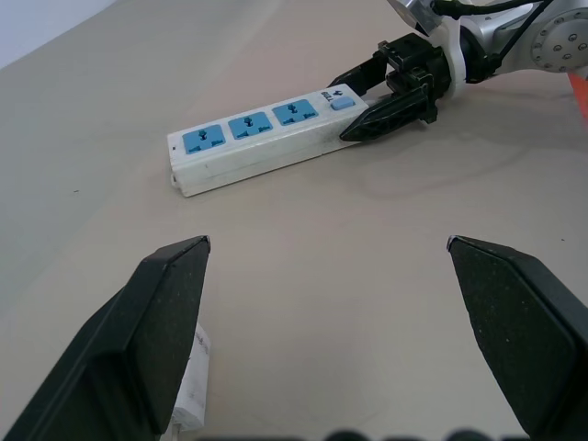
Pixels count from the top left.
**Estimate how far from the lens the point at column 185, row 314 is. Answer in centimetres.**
Around 8.3 centimetres.

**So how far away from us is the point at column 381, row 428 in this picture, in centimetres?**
Somewhere near 17.3 centimetres.

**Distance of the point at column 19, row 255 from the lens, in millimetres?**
It's about 281 millimetres away.

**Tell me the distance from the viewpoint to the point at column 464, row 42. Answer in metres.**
I'd say 0.296 metres.

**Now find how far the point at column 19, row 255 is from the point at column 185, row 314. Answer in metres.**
About 0.273 metres, straight-line.

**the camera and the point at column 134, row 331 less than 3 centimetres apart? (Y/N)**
N.

